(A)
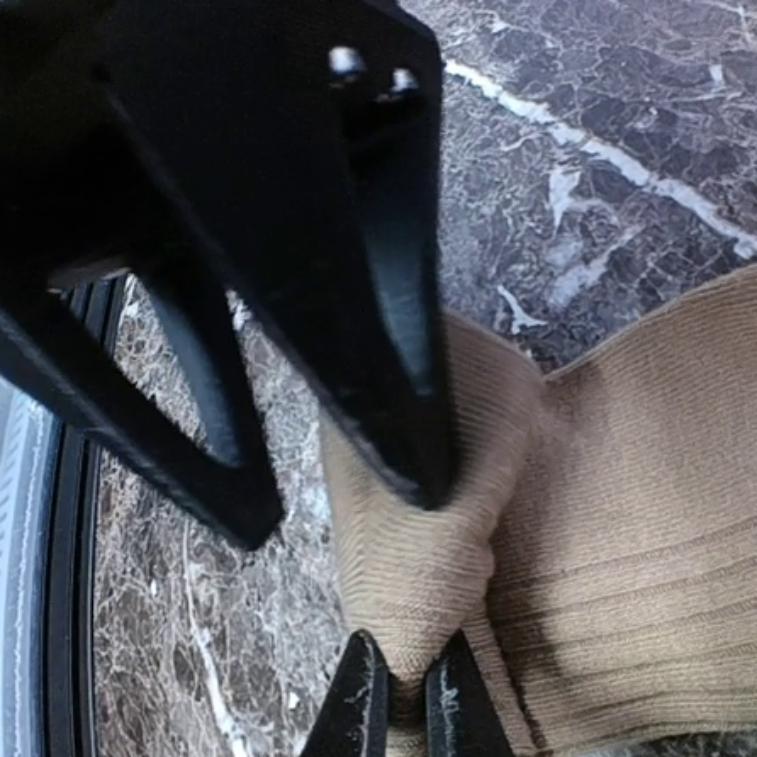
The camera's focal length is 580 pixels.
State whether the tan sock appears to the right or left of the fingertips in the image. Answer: right
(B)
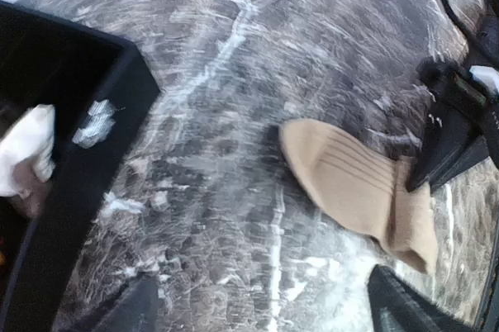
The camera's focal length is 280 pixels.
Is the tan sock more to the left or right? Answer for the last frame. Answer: right
